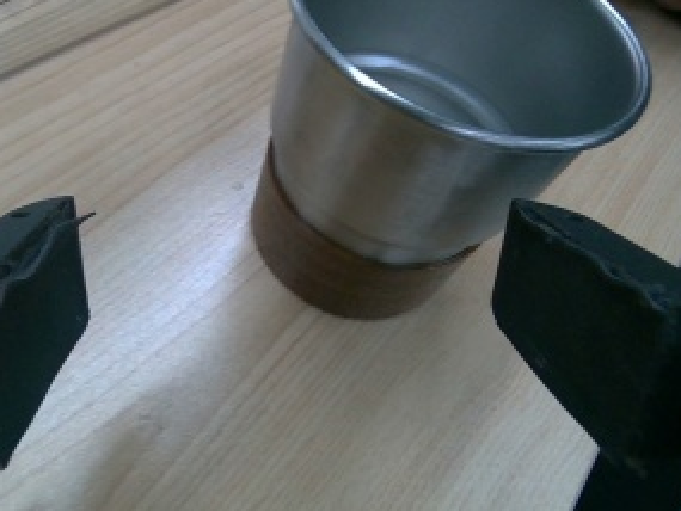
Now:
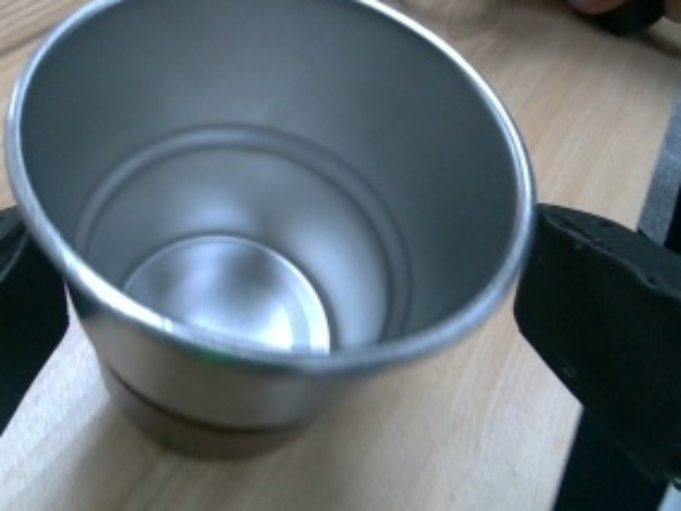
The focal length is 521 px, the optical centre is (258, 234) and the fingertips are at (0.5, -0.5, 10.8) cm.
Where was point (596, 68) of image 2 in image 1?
[680, 58]
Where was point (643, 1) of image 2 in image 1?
out of view
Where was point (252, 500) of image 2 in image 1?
[376, 348]
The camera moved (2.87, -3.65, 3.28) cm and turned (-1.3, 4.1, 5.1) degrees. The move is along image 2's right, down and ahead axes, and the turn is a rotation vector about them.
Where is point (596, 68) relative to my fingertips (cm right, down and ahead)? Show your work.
Same point in image 1: (680, 58)
Lens distortion: small
With the camera's turn undone = (680, 58) rotated by (1.3, -4.1, -5.1) degrees = (608, 20)
Disparity in y = 20 - 68 = -48 px
Pixels from centre = 20 - 234 = -214 px
Depth = (focal length * move down - pixels from centre * move ahead) / disparity = (521 * (-3.65) - (-214) * 3.28) / (-48) = (-1901.65 - (-701.92)) / (-48) = -1199.73 / (-48) = 25.0 cm
Right of the camera: about 16.4 cm
Down from the camera: about -8.1 cm
From the fingertips = (right, down, depth) - fingertips = (16.4, -8.1, 25.0) - (0.5, -0.5, 10.8) = (15.9, -7.6, 14.2) cm
If I closed now, would that point be between the fingertips? no
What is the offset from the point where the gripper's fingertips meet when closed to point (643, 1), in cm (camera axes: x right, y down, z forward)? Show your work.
Same point in image 1: out of view, so can't triangulate
Depth by eye: about 25.3 cm
Right of the camera: about 19.0 cm
Down from the camera: about -11.5 cm
From the fingertips = (right, down, depth) - fingertips = (19.0, -11.5, 25.3) - (0.5, -0.5, 10.8) = (18.5, -11.0, 14.5) cm
If I closed now, would that point be between the fingertips? no
